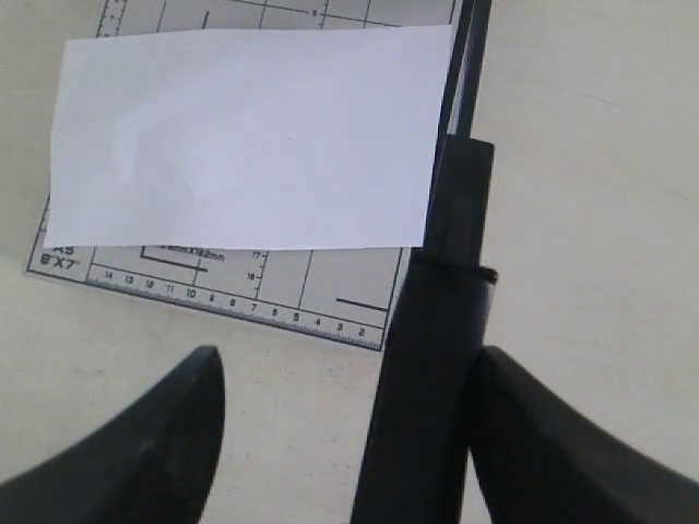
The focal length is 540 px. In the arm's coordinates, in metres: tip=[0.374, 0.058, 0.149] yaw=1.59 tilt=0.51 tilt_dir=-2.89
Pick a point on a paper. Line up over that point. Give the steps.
Paper: pixel (226, 139)
Where the gripper would land: (375, 350)
Error right in the image ≈ -0.070 m
Error up in the image ≈ 0.096 m
Image right, in the arm's axes = (cos(yaw), sin(yaw)) = (cos(1.59), sin(1.59)) = (-0.019, 1.000)
Image up, in the arm's axes = (-sin(yaw), cos(yaw)) = (-1.000, -0.019)
Move = error right × image right + error up × image up = -0.070 × (-0.019, 1.000) + 0.096 × (-1.000, -0.019) = (-0.095, -0.072) m
Target = tip + move = (0.374, 0.058) + (-0.095, -0.072) = (0.279, -0.014) m
Distance to move = √((-0.095)² + (-0.072)²) = 0.119 m
Lined up before the move (within 0.02 m)? 0.119 ≥ 0.02, so no
